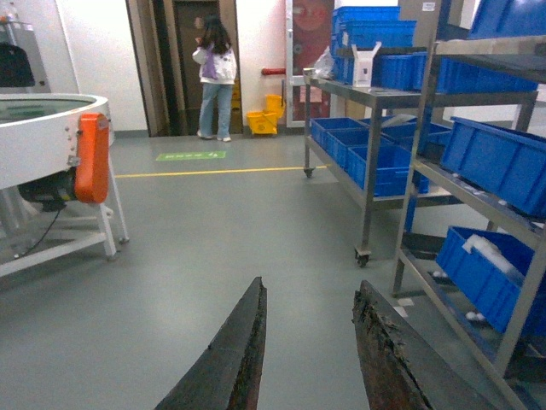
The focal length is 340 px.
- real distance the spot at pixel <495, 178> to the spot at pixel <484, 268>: 0.34 metres
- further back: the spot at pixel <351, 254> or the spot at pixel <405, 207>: The spot at pixel <351, 254>
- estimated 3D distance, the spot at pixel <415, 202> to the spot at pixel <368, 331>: 1.44 metres
